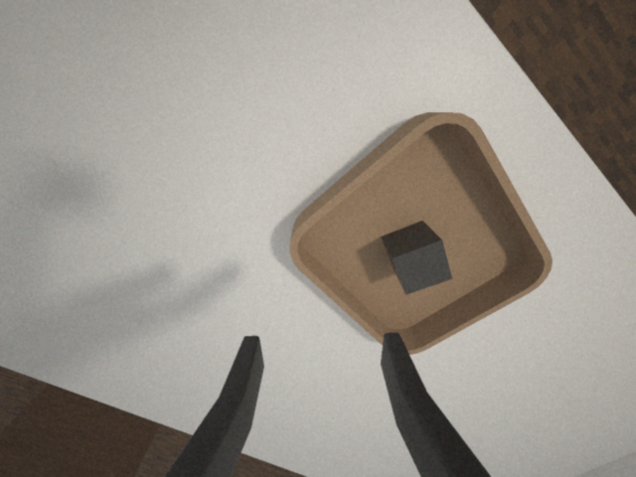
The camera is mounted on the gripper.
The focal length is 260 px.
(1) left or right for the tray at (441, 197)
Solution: Right
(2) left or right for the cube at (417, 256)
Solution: Right
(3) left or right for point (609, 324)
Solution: Right
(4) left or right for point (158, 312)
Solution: Left
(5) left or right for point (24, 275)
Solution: Left
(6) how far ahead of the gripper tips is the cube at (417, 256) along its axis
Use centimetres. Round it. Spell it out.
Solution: Twelve centimetres
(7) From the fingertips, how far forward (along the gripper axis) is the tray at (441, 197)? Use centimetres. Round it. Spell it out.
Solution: Sixteen centimetres
